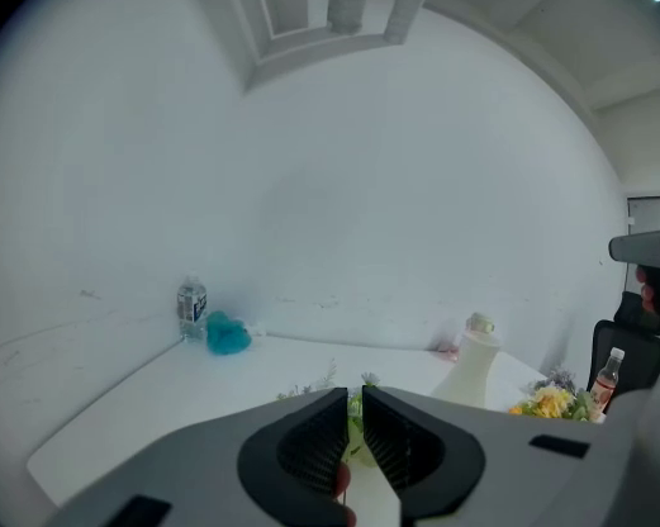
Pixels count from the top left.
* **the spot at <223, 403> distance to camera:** 0.27 m.
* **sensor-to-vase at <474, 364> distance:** 0.19 m.
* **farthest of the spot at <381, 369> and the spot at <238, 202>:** The spot at <238, 202>.
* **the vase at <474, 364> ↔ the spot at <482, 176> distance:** 0.72 m.
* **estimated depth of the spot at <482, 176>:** 0.57 m.
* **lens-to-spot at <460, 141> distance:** 0.57 m.
